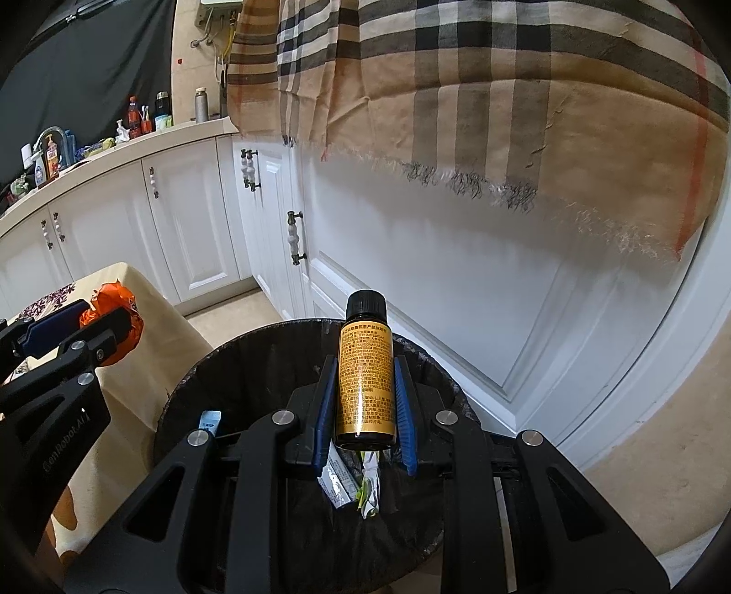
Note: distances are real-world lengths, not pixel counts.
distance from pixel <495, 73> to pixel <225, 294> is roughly 128.6 cm
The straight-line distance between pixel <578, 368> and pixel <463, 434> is 20.2 cm.
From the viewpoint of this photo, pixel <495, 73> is 12.1 cm away.
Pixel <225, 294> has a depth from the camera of 117.2 cm.
